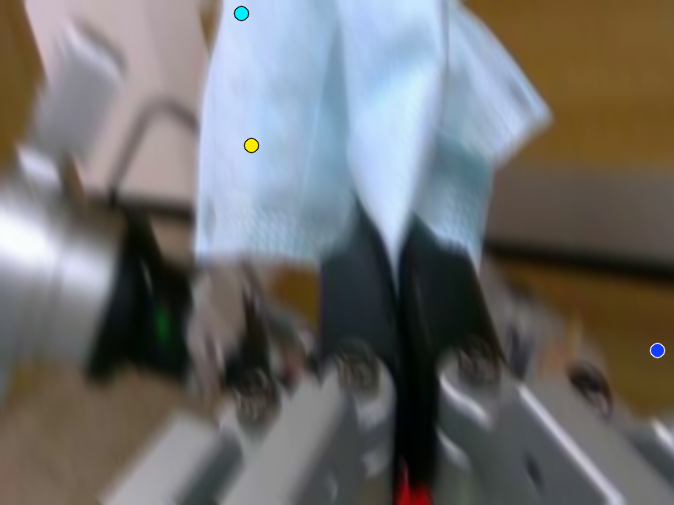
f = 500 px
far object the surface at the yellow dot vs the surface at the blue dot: surface at the blue dot
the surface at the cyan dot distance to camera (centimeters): 14.1
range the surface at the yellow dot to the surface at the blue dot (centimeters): 62.8
